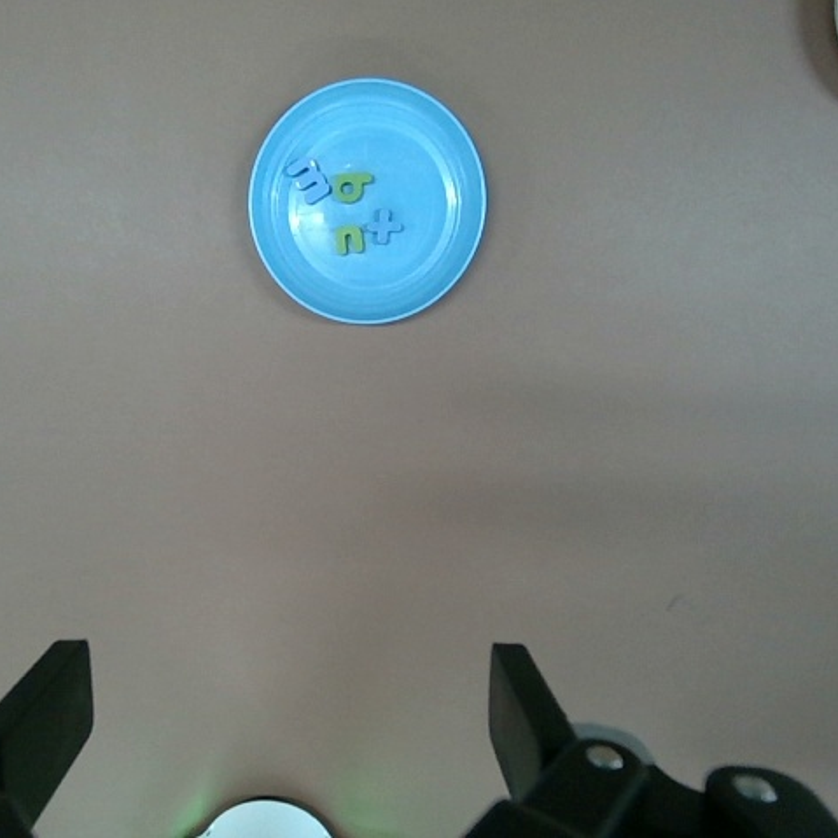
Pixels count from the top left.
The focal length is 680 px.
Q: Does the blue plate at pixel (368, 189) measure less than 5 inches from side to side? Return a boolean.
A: false
